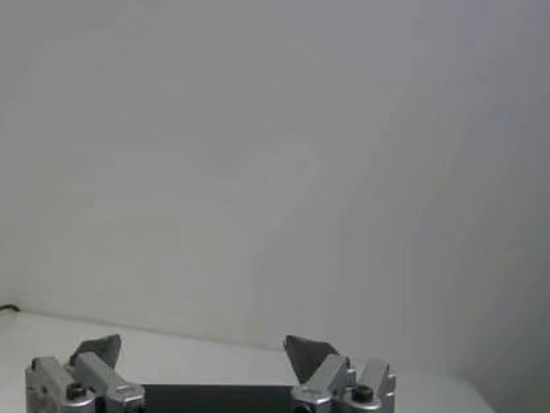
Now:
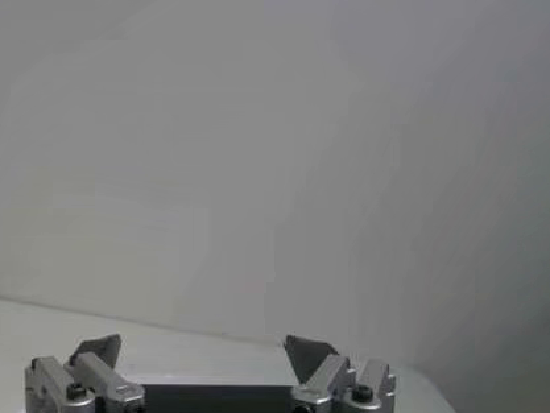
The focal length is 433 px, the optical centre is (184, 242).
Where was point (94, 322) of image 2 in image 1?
[133, 335]
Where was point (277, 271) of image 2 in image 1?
[314, 283]
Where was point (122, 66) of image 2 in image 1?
[156, 89]
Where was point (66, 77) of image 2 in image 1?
[103, 101]
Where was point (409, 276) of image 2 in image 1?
[447, 285]
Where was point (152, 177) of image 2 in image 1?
[188, 195]
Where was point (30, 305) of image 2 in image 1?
[73, 320]
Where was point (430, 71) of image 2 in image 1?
[463, 83]
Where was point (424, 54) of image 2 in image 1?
[456, 67]
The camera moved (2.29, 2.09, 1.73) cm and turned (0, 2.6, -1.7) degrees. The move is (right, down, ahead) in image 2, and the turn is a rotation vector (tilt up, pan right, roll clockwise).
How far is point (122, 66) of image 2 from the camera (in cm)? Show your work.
Same point in image 1: (156, 89)
Lens distortion: small
Without the rotation = (156, 89) rotated by (0, -2.6, 1.7) degrees = (141, 87)
Disparity in y = 87 - 66 = 21 px
Pixels from centre = 87 - 242 = -155 px
Depth = (focal length · move down - pixels from centre · move ahead) / disparity = (433 · 2.09 - (-155) · 1.73) / 21 = (904.97 - (-268.15)) / 21 = 1173.12 / 21 = 55.9 cm
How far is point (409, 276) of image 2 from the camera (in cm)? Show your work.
Same point in image 1: (447, 285)
Lens distortion: small
Without the rotation = (447, 285) rotated by (0, -2.6, 1.7) degrees = (419, 291)
Disparity in y = 291 - 276 = 15 px
Pixels from centre = 291 - 242 = 49 px
Depth = (focal length · move down - pixels from centre · move ahead) / disparity = (433 · 2.09 - 49 · 1.73) / 15 = (904.97 - 84.77) / 15 = 820.2 / 15 = 54.7 cm
